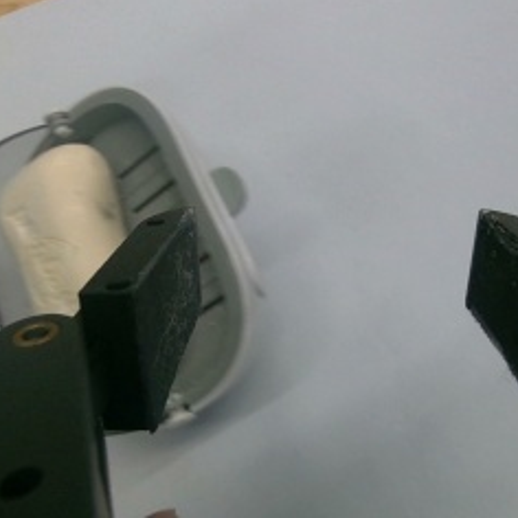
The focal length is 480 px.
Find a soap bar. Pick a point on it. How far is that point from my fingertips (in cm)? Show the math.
Where the fingertips would meet: pixel (326, 234), depth ~ 10.8 cm
Soap bar: pixel (60, 205), depth ~ 17.5 cm
Ahead = object depth - fingertip depth = 17.5 - 10.8 = 6.7 cm
Right of the fingertips ~ -9.5 cm
Down from the fingertips ~ -1.4 cm
Straight-line distance = sqrt(ahead**2 + right**2 + down**2) = sqrt(6.7**2 + (-9.5)**2 + (-1.4)**2) = 11.7 cm
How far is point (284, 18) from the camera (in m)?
0.259
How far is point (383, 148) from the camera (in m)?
0.239
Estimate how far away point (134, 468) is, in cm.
19.3
